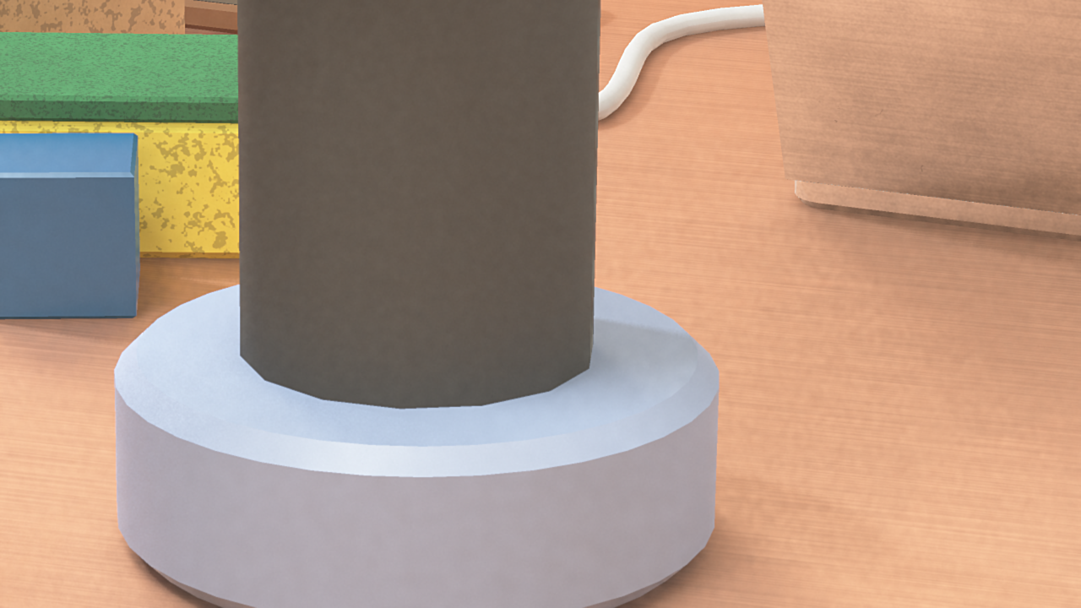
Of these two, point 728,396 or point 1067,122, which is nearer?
point 728,396

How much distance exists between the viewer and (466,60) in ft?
2.131

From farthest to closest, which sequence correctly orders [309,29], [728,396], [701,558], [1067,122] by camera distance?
1. [1067,122]
2. [728,396]
3. [701,558]
4. [309,29]

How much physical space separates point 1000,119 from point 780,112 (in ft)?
0.174

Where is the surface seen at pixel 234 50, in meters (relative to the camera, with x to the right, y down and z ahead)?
(-0.071, -0.059, 0.892)

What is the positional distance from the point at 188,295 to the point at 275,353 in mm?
165

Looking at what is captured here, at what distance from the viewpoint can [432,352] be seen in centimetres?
66.5

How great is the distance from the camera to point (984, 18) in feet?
2.799

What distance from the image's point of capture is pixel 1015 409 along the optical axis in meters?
0.777

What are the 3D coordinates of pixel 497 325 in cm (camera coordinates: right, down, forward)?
(-0.7, 0.4, 66.7)

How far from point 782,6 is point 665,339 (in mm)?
184

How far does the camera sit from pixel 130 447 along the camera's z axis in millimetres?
680

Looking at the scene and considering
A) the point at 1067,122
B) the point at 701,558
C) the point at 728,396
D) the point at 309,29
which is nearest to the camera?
the point at 309,29

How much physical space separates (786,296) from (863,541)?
0.478ft

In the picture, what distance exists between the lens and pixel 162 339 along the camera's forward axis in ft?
2.298

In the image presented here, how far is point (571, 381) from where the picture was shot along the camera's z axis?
0.683 m

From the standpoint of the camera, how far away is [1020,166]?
879 millimetres

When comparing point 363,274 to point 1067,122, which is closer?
point 363,274

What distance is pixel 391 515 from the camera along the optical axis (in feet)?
2.130

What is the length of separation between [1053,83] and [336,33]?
10.13 inches

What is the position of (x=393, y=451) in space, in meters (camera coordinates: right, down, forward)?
(-0.025, 0.025, 0.649)

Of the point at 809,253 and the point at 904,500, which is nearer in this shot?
the point at 904,500

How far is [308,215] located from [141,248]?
0.204 m
